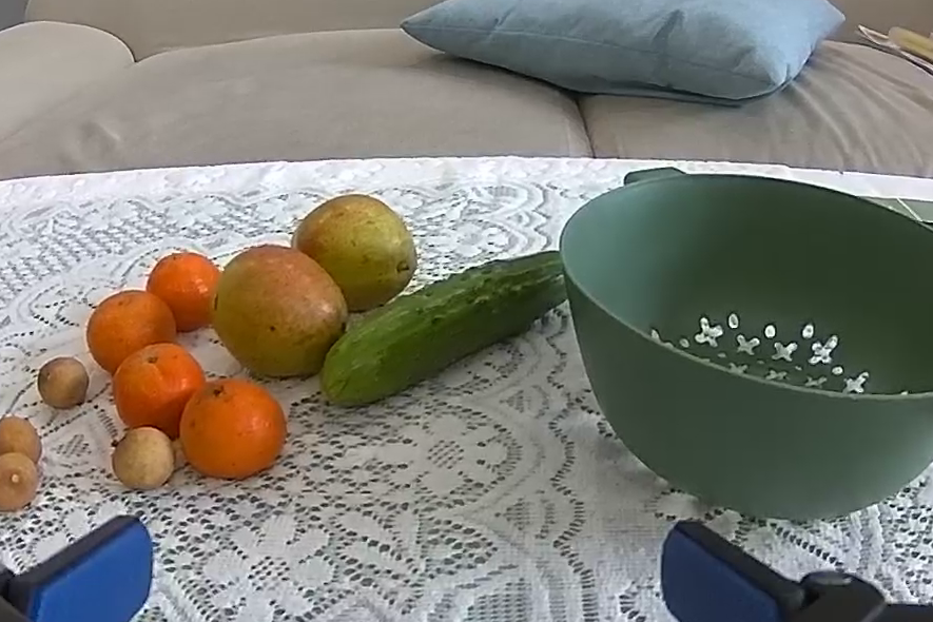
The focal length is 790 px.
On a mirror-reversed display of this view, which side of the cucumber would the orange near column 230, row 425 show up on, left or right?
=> Right
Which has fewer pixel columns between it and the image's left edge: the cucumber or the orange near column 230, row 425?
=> The orange
